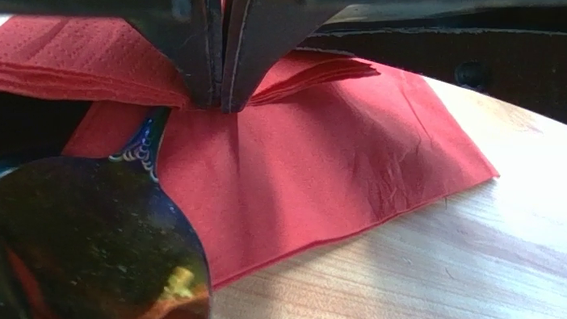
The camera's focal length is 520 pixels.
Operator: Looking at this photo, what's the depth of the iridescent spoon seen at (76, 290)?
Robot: approximately 3.5 inches
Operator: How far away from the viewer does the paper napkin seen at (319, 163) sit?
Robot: approximately 6.2 inches
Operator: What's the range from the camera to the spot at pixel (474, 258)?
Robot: approximately 6.7 inches
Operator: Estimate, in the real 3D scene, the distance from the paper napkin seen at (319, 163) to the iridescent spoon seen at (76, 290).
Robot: approximately 3.4 inches
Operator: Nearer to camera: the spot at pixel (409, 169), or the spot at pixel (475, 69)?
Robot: the spot at pixel (475, 69)
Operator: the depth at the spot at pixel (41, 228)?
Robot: approximately 3.6 inches
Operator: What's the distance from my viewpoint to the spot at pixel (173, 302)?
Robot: approximately 3.9 inches
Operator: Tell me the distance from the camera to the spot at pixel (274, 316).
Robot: approximately 4.4 inches
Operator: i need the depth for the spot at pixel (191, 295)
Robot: approximately 4.0 inches
